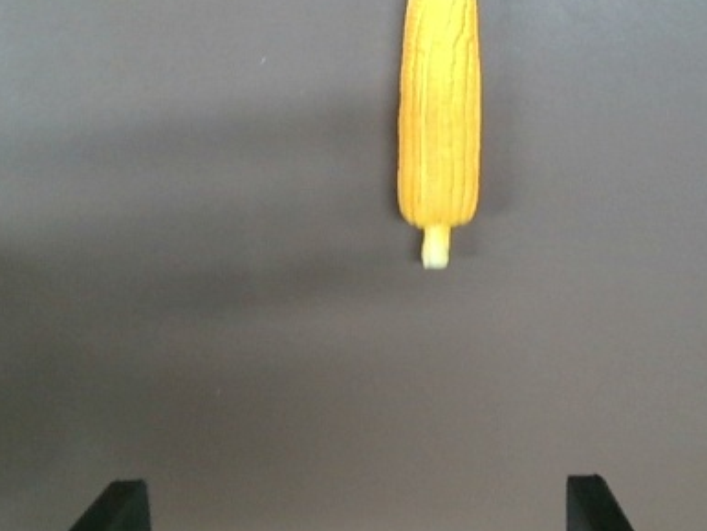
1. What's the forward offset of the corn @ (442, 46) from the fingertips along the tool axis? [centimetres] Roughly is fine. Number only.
26
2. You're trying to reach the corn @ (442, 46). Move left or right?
right
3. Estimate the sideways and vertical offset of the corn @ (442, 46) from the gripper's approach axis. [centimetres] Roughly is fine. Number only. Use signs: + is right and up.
[3, 14]
